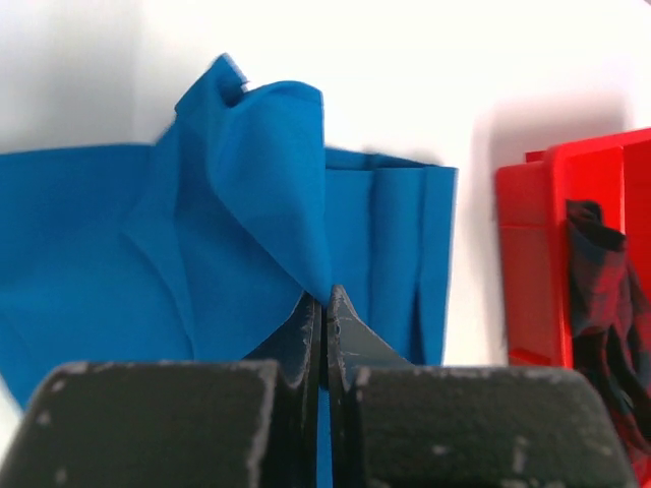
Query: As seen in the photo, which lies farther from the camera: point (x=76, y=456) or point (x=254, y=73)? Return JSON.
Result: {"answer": "point (x=254, y=73)"}
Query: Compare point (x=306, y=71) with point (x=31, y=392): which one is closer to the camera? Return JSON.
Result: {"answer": "point (x=31, y=392)"}
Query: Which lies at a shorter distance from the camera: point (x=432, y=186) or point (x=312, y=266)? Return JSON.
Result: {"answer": "point (x=312, y=266)"}
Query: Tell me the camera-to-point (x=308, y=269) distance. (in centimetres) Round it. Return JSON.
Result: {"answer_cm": 14}
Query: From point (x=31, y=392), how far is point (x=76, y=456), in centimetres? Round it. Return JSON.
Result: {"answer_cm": 26}
